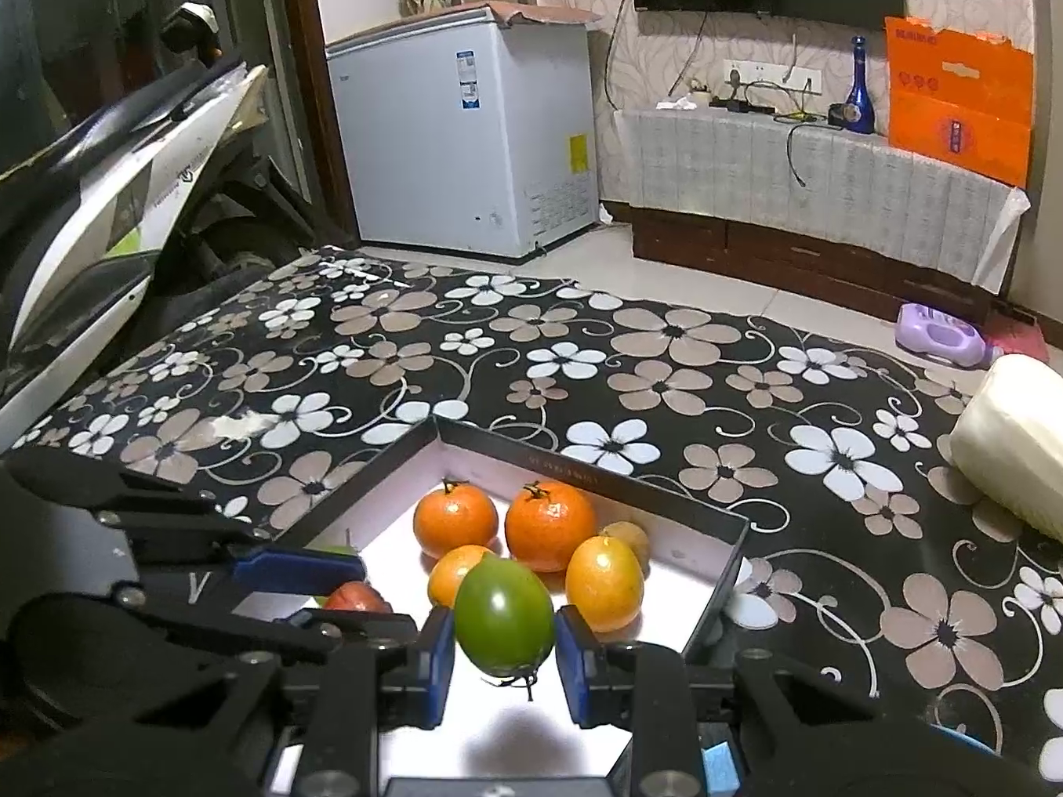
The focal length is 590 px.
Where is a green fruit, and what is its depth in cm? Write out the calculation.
Pixel: (502, 609)
Opposite edges: (501, 558), (505, 678)
Span in the image = sqrt((505 - 501)**2 + (678 - 558)**2) = 120 px
True span ~ 3.1 cm
Distance = focal length * true span / span in the image = 590 * 3.1 / 120 = 15.2 cm
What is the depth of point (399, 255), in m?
2.051
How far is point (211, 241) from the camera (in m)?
1.151
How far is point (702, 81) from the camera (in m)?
1.605
